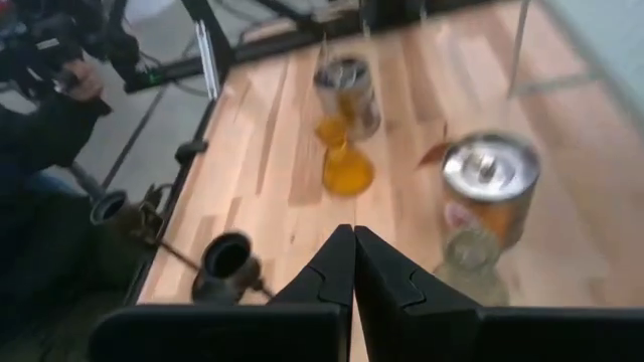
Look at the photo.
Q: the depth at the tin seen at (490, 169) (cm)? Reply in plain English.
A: In camera coordinates, the tin seen at (490, 169) has a depth of 26.9 cm.
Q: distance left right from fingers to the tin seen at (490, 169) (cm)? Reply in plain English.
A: The left-right offset of the tin seen at (490, 169) with respect to the end effector is 12.6 cm to the right.
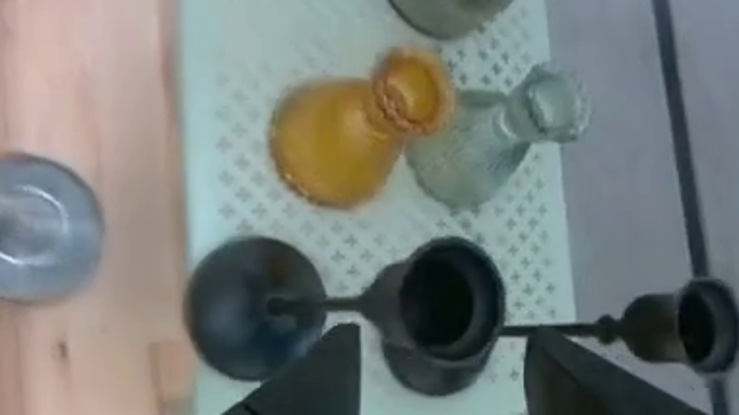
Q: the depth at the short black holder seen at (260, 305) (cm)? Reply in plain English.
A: In camera coordinates, the short black holder seen at (260, 305) has a depth of 28.6 cm.
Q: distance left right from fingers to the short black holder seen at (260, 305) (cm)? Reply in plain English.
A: The left-right offset of the short black holder seen at (260, 305) with respect to the end effector is 6.7 cm to the left.
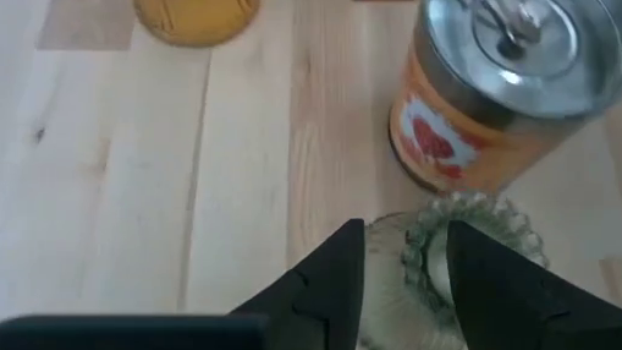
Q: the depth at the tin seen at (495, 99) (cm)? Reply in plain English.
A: In camera coordinates, the tin seen at (495, 99) has a depth of 11.8 cm.
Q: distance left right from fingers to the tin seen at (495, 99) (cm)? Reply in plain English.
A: The left-right offset of the tin seen at (495, 99) with respect to the end effector is 2.6 cm to the right.
